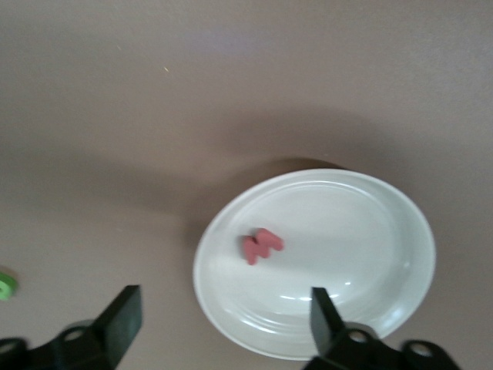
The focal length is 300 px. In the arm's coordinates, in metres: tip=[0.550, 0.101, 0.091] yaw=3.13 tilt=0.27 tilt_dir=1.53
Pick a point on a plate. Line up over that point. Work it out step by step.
Plate: pixel (357, 237)
Going straight down, the gripper lands at: (234, 221)
Gap right in the image ≈ 0.103 m
Gap up in the image ≈ -0.021 m
Image right, in the arm's axes = (cos(yaw), sin(yaw)) = (cos(3.13), sin(3.13)) = (-1.000, 0.012)
Image up, in the arm's axes = (-sin(yaw), cos(yaw)) = (-0.012, -1.000)
Move = gap right * image right + gap up * image up = 0.103 * (-1.000, 0.012) + (-0.021) * (-0.012, -1.000) = (-0.103, 0.022) m
New position = tip + move = (0.550, 0.101) + (-0.103, 0.022) = (0.447, 0.123) m
Length of the move = sqrt((-0.103)^2 + 0.022^2) = 0.105 m
Lined up to begin with (within 0.02 m)? 0.105 >= 0.02, so no
